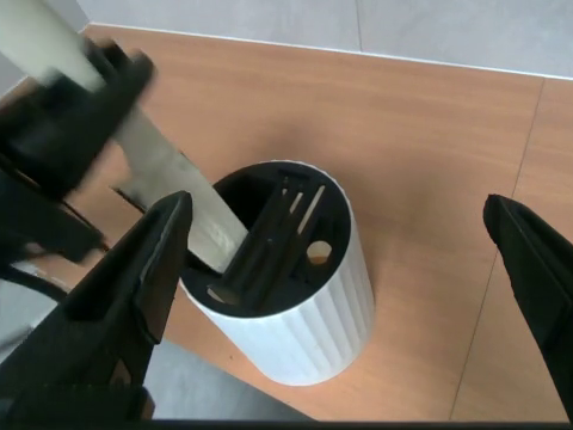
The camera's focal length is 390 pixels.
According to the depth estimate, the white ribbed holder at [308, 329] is 31.3 cm from the camera.
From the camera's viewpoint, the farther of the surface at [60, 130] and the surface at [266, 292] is the surface at [266, 292].
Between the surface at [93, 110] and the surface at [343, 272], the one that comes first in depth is the surface at [93, 110].
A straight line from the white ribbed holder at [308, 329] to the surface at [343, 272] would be 5.5 cm long.
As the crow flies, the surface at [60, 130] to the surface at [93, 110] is 2.0 cm.
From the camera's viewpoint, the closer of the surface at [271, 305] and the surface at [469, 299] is the surface at [271, 305].
